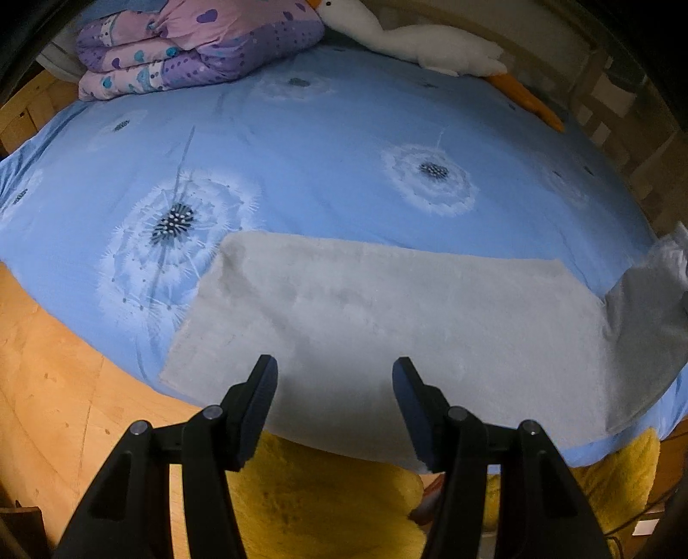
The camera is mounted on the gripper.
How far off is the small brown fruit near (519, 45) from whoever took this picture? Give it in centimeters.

not in the image

Camera-to-blue dandelion-print bedsheet near (323, 164) range? Give it in centimeters.

27.0 centimeters

